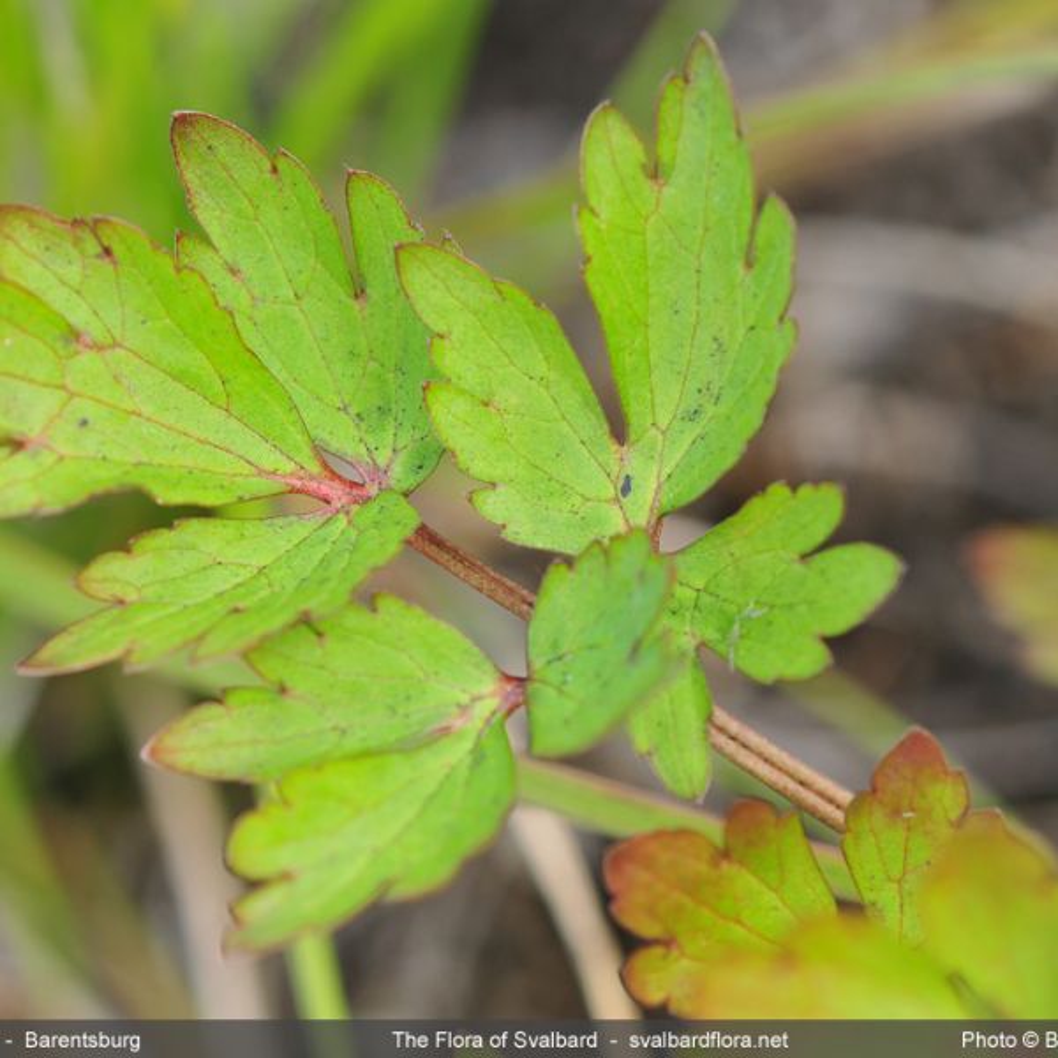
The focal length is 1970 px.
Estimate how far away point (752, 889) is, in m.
0.103
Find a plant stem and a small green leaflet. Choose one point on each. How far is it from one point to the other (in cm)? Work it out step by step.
Plant stem: pixel (722, 720), depth: about 10.3 cm
Small green leaflet: pixel (651, 318), depth: about 10.7 cm
Gap across the image: about 2.2 cm
Depth gap = 10.7 - 10.3 = 0.4 cm
Straight-line distance = sqrt(gap across the image^2 + depth gap^2) = sqrt(2.2^2 + 0.4^2) = 2.2 cm
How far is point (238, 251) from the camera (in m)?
0.105
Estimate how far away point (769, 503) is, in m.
0.106
